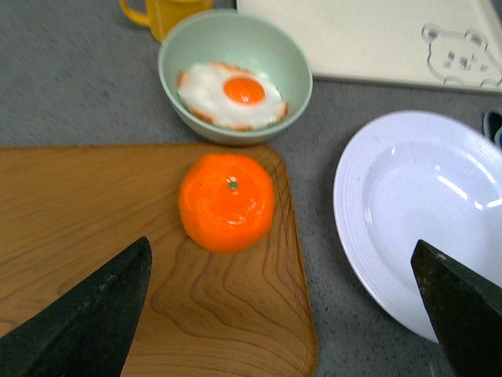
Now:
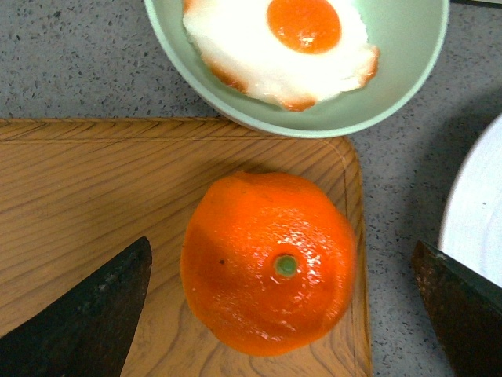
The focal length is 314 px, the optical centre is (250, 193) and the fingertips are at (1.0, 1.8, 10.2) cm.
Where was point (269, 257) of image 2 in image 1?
[224, 182]
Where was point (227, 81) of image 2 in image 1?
[201, 118]
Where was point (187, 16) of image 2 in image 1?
[179, 89]
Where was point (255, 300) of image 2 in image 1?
[218, 202]
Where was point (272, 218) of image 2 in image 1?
[226, 166]
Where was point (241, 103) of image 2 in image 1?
[210, 128]
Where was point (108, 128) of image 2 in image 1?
[133, 148]
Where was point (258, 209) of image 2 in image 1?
[219, 162]
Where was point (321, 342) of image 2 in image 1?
[270, 271]
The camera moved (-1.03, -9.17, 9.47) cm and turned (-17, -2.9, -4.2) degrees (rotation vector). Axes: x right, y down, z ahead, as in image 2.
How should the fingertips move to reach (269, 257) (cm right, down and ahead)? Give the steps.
Match in image 1: (224, 182)
Lens distortion: small
Corrected for the turn = (224, 182) rotated by (17, 2.9, 4.2) degrees = (244, 84)
Parallax in y = 84 - 257 = -173 px
Pixels from centre = 84 - 193 = -109 px
Depth = (focal length · move down - pixels from centre · move ahead) / parallax = (314 · (-9.17) - (-109) · 9.47) / (-173) = (-2879.38 - (-1032.23)) / (-173) = -1847.15 / (-173) = 10.7 cm
Right of the camera = (x - centre x) · depth / focal length = (269 - 250) · 10.7 / 314 = 0.6 cm
Down from the camera = (y - centre y) · depth / focal length = (257 - 193) · 10.7 / 314 = 2.2 cm
Offset = (right, down, depth) - fingertips = (0.6, 2.2, 10.7) - (1.0, 1.8, 10.2) = (-0.4, 0.4, 0.5) cm
Between the fingers? yes
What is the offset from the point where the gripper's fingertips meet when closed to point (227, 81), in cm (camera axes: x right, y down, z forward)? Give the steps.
Match in image 1: (201, 118)
Lens distortion: small
Corrected for the turn = (201, 118) rotated by (17, 2.9, 4.2) degrees = (222, 6)
Parallax in y = 6 - 81 = -75 px
Pixels from centre = 6 - 193 = -187 px
Depth = (focal length · move down - pixels from centre · move ahead) / parallax = (314 · (-9.17) - (-187) · 9.47) / (-75) = (-2879.38 - (-1770.89)) / (-75) = -1108.49 / (-75) = 14.8 cm
Right of the camera = (x - centre x) · depth / focal length = (227 - 250) · 14.8 / 314 = -1.1 cm
Down from the camera = (y - centre y) · depth / focal length = (81 - 193) · 14.8 / 314 = -5.3 cm
Offset = (right, down, depth) - fingertips = (-1.1, -5.3, 14.8) - (1.0, 1.8, 10.2) = (-2.1, -7.1, 4.6) cm
Between the fingers? no
